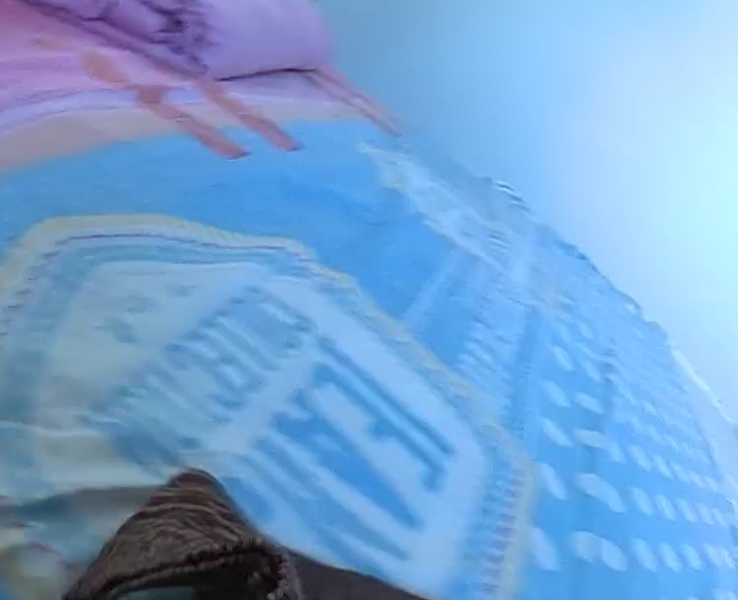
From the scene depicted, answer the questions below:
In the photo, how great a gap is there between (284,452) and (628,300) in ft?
3.842

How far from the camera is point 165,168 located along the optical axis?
1.403 ft

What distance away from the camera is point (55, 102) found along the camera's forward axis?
0.413 metres

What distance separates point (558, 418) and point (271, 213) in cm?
29.5

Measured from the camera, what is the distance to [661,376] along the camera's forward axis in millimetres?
947

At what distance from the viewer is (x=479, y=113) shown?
1.974 metres

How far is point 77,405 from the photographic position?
22.5cm

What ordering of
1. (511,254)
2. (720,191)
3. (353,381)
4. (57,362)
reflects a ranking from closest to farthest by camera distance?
(57,362), (353,381), (511,254), (720,191)

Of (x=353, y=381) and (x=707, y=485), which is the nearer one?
(x=353, y=381)

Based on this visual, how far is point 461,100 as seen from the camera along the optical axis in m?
1.976

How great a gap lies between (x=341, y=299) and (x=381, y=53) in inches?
70.46

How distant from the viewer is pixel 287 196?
509mm

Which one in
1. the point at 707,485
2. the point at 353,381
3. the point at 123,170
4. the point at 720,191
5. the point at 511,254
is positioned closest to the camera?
the point at 353,381

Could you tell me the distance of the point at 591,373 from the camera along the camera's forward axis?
2.181 feet

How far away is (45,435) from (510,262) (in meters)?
0.675

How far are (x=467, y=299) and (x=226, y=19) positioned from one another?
1.444 ft

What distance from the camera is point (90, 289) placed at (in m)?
0.284

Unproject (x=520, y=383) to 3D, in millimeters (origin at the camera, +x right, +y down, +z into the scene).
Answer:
(130, 66, 505)

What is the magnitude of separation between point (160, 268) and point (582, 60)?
1.910 meters

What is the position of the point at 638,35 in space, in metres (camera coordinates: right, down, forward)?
(0.910, -0.940, 1.763)

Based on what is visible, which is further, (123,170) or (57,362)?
(123,170)

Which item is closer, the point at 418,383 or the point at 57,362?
the point at 57,362

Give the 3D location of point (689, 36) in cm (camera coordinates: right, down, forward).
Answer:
(108.5, -96.0, 171.3)
